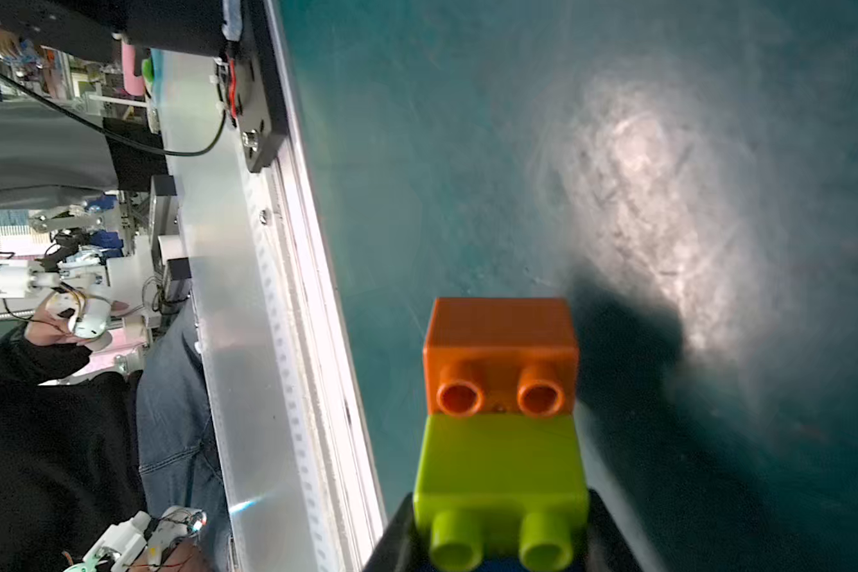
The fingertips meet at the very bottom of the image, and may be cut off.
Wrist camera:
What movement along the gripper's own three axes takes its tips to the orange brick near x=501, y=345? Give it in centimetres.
left by 0.2 cm, up by 3.9 cm, forward by 1.3 cm
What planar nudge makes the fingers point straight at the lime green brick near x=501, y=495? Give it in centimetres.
left by 0.2 cm, up by 2.4 cm
